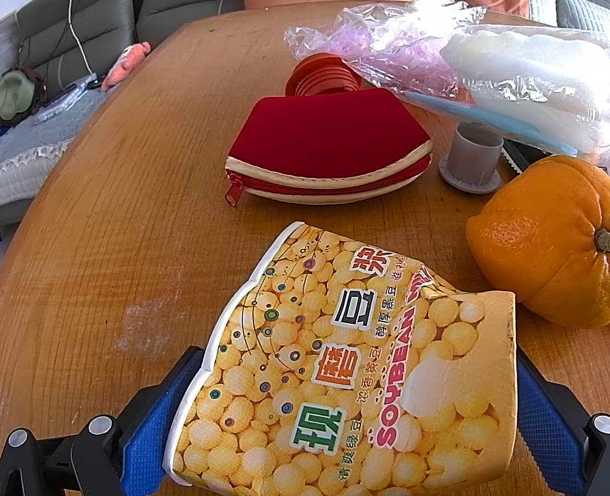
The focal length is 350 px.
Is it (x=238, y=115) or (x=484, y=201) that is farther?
(x=238, y=115)

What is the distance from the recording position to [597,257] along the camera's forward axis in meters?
0.074

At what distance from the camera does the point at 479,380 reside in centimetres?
7.0

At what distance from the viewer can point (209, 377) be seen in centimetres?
8.9

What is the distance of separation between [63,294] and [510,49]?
227mm

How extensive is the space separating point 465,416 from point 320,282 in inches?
2.22

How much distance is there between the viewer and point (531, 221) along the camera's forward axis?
0.300 feet

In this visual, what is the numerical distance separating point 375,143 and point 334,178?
2.5 cm

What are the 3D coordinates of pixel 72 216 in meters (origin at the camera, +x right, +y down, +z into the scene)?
(-0.145, -0.021, 0.179)

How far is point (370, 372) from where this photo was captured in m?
0.081

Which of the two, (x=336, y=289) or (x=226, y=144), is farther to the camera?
(x=226, y=144)

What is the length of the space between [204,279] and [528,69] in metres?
0.148

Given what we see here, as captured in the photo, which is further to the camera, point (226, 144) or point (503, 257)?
point (226, 144)

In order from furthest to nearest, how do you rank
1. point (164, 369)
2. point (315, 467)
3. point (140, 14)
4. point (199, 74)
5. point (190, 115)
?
point (140, 14)
point (199, 74)
point (190, 115)
point (164, 369)
point (315, 467)

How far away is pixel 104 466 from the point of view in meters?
0.054

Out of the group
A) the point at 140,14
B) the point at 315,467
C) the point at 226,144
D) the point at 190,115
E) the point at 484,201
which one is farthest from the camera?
the point at 140,14

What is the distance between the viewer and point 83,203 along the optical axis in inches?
7.23

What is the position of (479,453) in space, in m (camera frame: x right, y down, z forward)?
(0.037, 0.046, 0.060)

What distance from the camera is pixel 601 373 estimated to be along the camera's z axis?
3.56 inches

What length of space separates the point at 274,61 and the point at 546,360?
0.953 feet

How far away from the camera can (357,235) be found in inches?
5.65

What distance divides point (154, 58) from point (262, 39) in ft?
0.438

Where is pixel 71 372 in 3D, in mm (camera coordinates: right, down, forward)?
(-104, 51, 118)
